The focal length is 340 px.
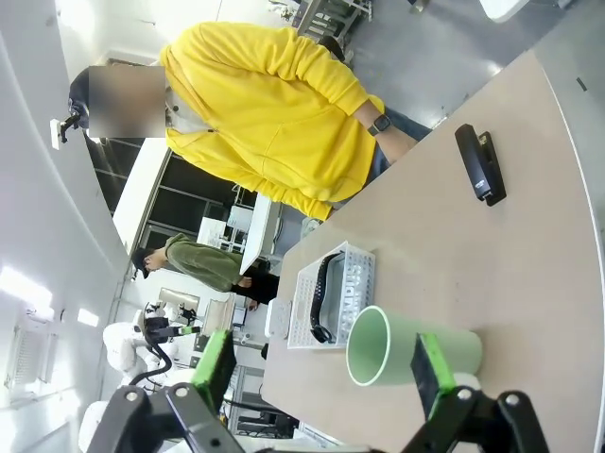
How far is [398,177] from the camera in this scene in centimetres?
69.5

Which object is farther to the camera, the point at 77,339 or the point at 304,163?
the point at 77,339

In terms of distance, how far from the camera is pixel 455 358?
0.34m

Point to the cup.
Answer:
[408, 348]

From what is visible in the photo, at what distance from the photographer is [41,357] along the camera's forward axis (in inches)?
89.38

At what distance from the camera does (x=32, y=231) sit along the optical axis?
6.642 feet

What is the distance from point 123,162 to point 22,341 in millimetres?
3915

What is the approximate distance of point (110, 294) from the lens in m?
4.36

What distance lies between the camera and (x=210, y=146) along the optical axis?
0.87 m

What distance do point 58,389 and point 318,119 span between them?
3683 mm

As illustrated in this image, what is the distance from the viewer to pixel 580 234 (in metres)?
0.28

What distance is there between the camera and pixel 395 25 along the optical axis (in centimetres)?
303.8

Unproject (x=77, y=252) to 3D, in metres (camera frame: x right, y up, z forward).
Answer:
(-2.321, -0.189, 2.996)

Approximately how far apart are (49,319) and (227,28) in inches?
118.16

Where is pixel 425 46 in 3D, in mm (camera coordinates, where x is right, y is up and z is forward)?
(1003, 1531, 2372)

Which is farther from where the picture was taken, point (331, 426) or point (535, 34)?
point (535, 34)

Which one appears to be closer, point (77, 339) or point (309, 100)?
point (309, 100)

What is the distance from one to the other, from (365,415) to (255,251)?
159.5cm
